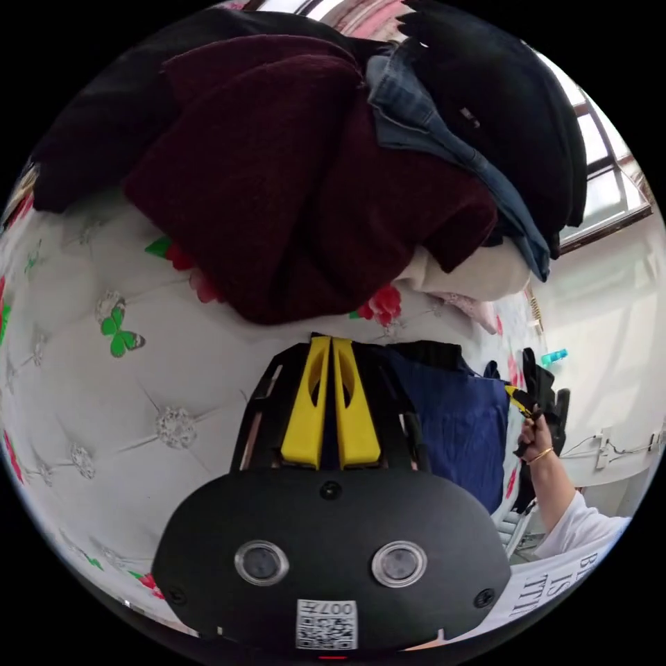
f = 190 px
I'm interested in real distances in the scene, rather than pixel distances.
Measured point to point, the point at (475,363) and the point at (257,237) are 49.8 cm apart.
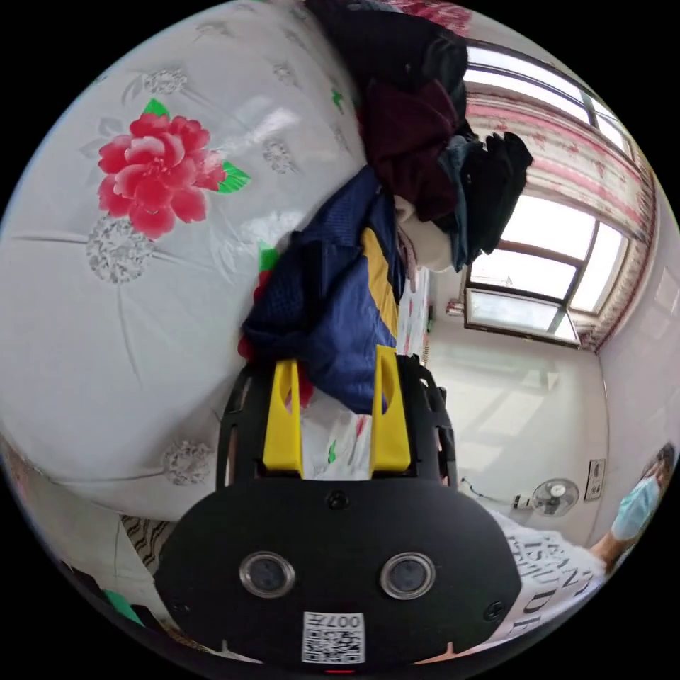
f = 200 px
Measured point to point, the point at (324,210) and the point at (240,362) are 20.7 cm apart.
